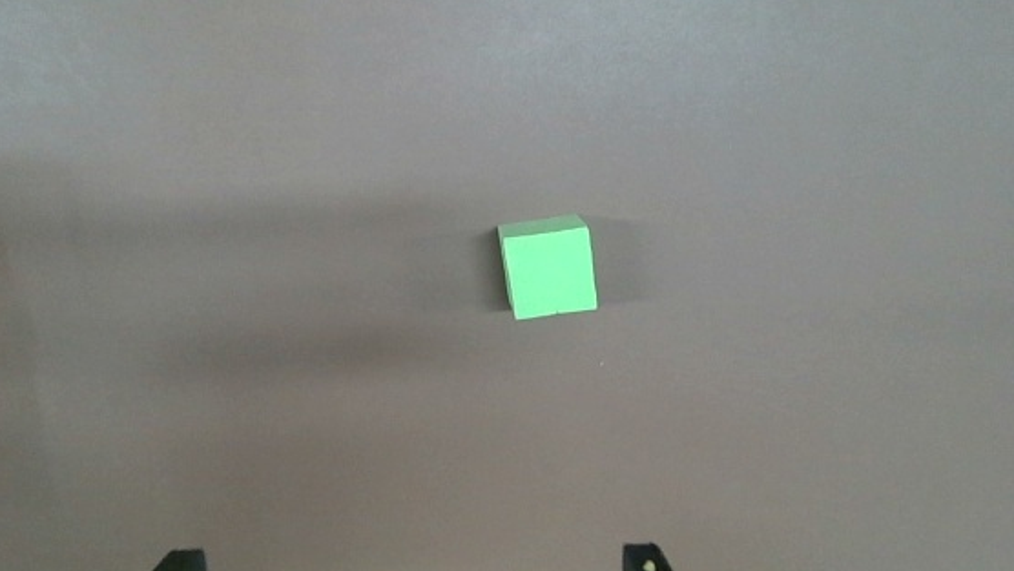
1. Width across the green cube at (546, 254), please.
roughly 59mm
2. Please tell me the depth of the green cube at (546, 254) as seen from the camera.
Close to 489mm.
